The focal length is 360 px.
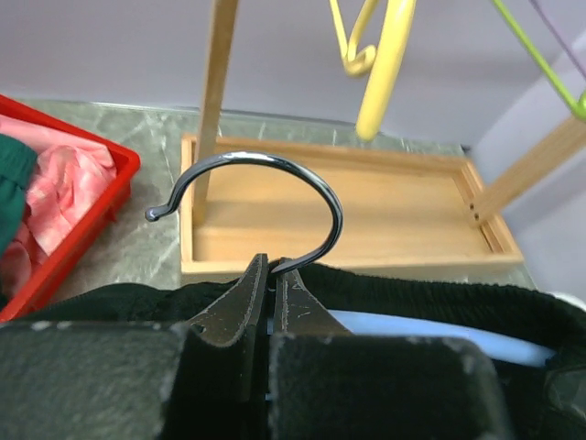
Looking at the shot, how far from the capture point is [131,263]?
0.47 metres

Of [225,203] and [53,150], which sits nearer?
[53,150]

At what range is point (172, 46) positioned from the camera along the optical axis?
21.98 inches

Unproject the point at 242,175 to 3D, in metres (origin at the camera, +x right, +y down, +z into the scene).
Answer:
(-0.082, -0.078, 0.597)

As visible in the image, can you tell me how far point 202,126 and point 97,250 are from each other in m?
0.24

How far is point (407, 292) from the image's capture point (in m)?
0.18

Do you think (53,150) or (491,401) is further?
(53,150)

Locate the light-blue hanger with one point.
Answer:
(431, 332)

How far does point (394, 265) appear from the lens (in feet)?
1.73

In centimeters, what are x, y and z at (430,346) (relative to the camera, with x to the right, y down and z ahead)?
(1.3, 1.1, 3.3)

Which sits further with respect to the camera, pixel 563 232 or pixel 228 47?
pixel 563 232

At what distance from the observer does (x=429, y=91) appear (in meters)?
0.71

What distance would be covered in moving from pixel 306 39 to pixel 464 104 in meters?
0.38

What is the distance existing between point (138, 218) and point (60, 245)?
0.439ft

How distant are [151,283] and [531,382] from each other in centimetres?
42.7

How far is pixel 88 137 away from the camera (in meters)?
0.47

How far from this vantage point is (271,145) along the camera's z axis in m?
0.60

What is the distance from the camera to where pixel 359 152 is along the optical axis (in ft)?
2.14
